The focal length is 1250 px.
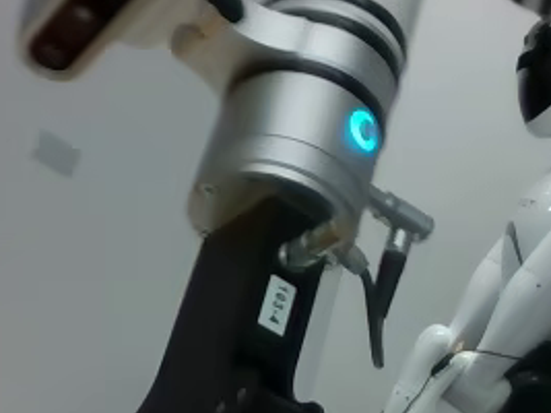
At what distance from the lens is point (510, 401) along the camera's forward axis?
202.7cm

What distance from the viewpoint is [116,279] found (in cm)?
83.1

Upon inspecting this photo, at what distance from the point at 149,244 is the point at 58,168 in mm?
79

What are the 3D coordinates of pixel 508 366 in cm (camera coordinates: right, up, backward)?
(35.5, -24.6, -195.4)

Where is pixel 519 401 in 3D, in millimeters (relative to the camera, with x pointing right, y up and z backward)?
(386, -312, -2031)

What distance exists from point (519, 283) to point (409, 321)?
0.653 meters

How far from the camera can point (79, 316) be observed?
831 mm

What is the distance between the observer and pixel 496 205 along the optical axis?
263.4cm

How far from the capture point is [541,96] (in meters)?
2.137

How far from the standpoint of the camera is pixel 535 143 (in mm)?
2627

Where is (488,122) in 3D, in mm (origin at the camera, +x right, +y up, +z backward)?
(427, 166, -2634)

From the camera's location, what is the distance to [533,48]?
215.3 centimetres

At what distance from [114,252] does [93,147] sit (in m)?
0.071

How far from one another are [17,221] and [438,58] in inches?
74.58

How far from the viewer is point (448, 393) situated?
1.927m

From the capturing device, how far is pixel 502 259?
2.169 metres
